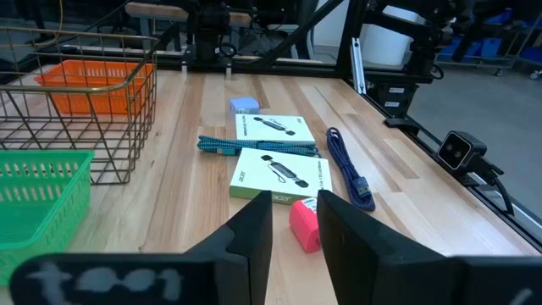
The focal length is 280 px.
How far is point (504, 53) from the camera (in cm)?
461.2
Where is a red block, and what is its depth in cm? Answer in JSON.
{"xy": [302, 224], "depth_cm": 25.2}
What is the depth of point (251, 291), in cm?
6.1
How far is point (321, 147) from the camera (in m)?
0.423
